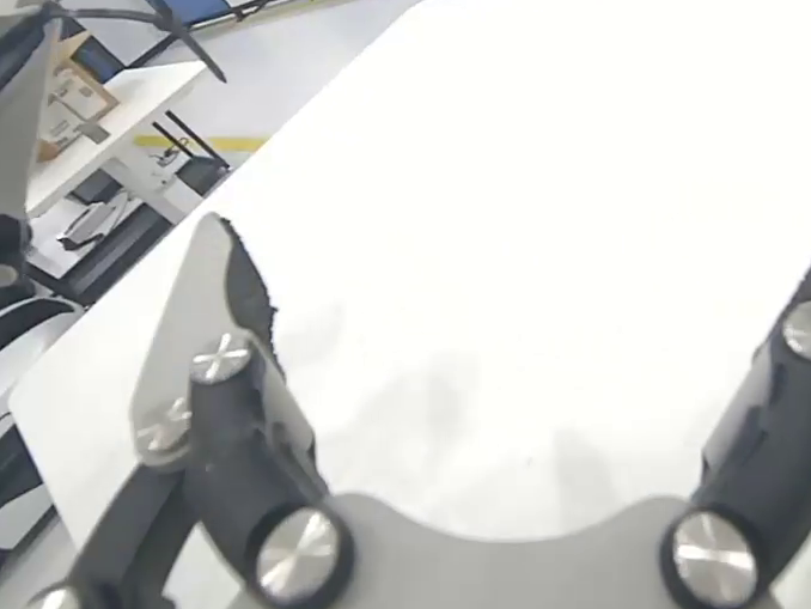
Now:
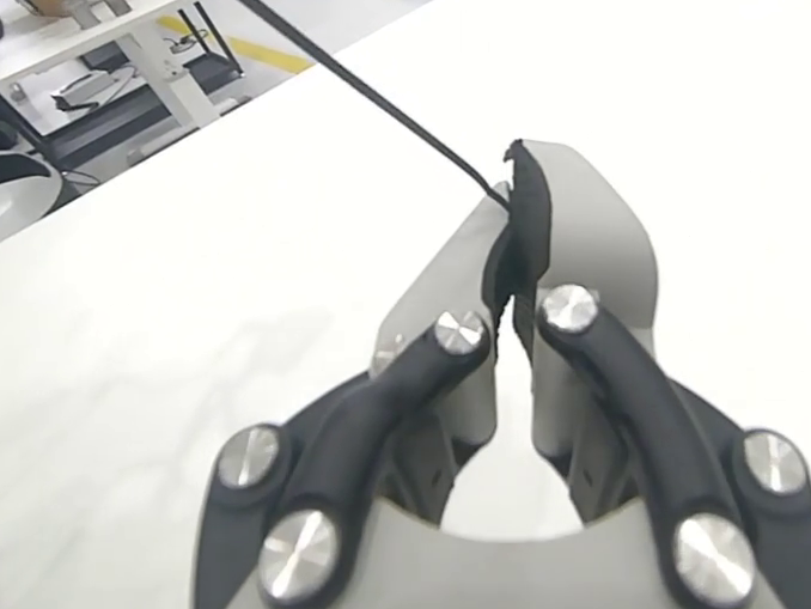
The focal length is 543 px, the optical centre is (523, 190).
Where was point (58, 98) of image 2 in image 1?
[63, 240]
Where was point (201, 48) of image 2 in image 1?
[185, 155]
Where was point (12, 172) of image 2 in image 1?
[38, 316]
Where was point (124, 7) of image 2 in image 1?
[103, 134]
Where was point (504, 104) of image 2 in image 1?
[443, 113]
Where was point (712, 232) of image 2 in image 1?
[625, 163]
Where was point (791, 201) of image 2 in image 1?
[686, 119]
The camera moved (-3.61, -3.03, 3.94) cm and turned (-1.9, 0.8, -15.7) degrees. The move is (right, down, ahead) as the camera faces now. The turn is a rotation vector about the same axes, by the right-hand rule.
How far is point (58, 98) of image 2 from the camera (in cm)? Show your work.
Match in image 1: (63, 240)
Lens distortion: too large to triangulate
Depth by eye ≈ 241.5 cm
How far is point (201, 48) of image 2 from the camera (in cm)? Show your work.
Match in image 1: (185, 155)
Lens distortion: small
Corrected for the turn = (185, 155) rotated by (1.9, -0.8, 15.7) degrees = (198, 44)
Disparity in y = 44 - 48 = -4 px, too small to triangulate
Depth by eye ≈ 248.1 cm
